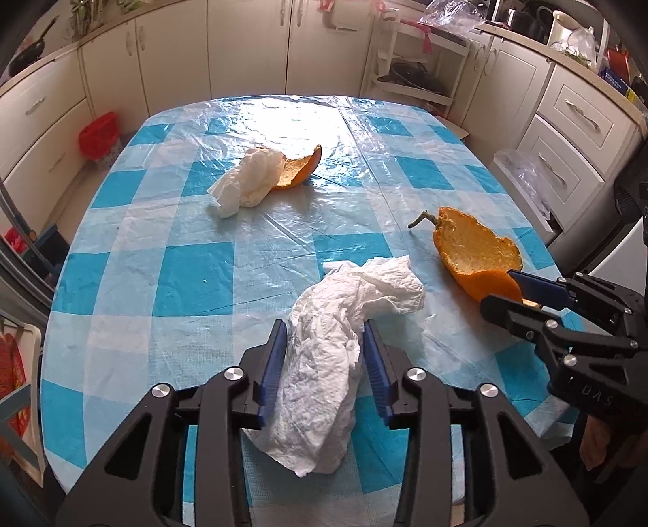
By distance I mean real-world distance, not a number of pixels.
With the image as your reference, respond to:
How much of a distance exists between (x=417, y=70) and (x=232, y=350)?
4.008 ft

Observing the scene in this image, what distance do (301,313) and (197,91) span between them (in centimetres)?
128.0

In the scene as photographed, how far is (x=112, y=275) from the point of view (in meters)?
0.136

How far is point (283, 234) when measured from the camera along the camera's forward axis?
0.578 ft

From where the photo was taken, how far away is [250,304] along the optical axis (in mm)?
143

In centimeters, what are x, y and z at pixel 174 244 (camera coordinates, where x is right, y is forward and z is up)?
(-10.8, 16.0, 1.5)

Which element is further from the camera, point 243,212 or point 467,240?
point 243,212

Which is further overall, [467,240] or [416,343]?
[467,240]

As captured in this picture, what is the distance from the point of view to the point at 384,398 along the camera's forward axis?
2.90 inches

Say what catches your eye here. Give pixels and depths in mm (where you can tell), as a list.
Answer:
- red-lined bin (99, 135)
- crumpled tissue (324, 360): 93 mm

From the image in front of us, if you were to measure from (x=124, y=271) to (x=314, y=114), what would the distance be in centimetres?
29.3

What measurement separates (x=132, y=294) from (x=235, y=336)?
8.2 cm

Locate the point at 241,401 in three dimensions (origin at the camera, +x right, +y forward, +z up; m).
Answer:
(-0.026, 0.068, -0.043)

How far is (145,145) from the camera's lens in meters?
0.228

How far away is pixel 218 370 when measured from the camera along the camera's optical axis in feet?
0.386

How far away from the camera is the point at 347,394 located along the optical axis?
9.1 cm

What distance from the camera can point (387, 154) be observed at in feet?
0.844

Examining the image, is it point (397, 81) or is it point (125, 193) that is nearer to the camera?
point (125, 193)
